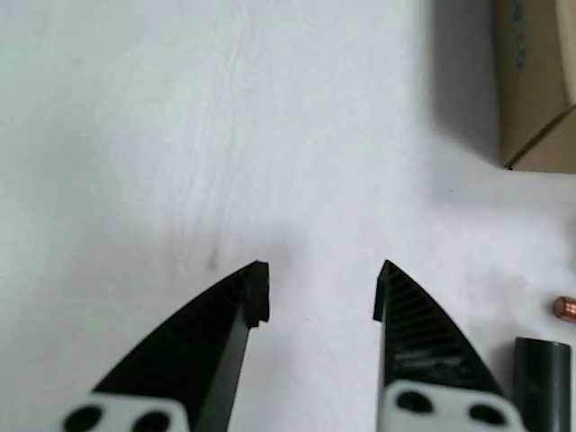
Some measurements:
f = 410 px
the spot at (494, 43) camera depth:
19.5 centimetres
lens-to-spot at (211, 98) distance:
20.3 centimetres
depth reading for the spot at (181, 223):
18.4 centimetres
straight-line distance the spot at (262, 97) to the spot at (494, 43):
11.4 centimetres
